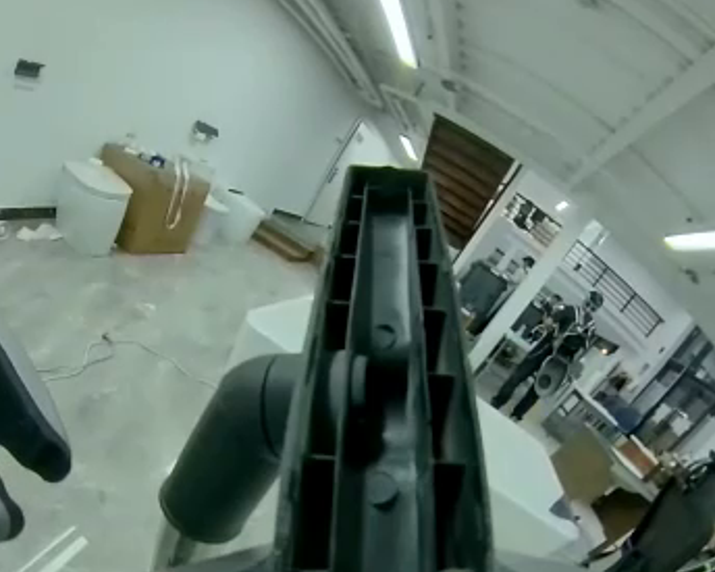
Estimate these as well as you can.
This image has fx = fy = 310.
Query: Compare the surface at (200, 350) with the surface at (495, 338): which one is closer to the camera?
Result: surface at (200, 350)
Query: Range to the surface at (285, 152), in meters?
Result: 4.34
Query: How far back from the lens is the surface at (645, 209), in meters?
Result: 2.74
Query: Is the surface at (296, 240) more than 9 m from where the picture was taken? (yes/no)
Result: no
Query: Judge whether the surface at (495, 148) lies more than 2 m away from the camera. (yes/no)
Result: yes
